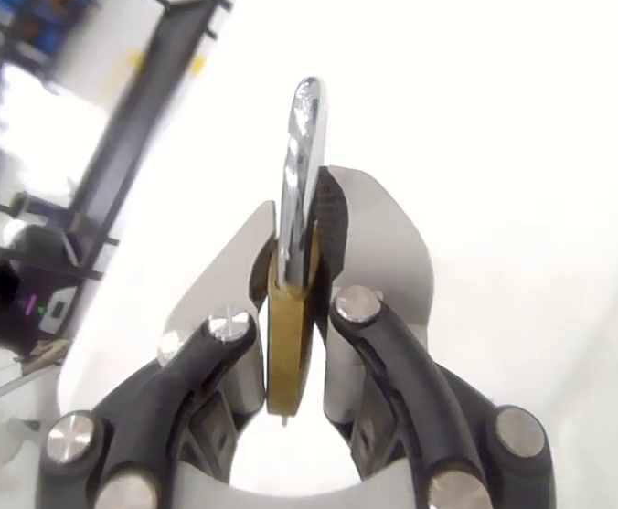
### What's the distance from my viewpoint to the brass padlock seen at [286, 339]? In centimetres, please.
roughly 9.7 cm

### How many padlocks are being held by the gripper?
The gripper is holding one padlock.

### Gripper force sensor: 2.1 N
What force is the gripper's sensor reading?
2.1 N

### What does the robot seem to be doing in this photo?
It seems to be gripping a padlock between its two fingers.

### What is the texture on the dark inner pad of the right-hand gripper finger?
The dark pad has a ridged, bumpy texture.

### What's the spatial distance between pixel [208, 169] and the brass padlock seen at [286, 339]? In centimetres, please.
roughly 30.9 cm

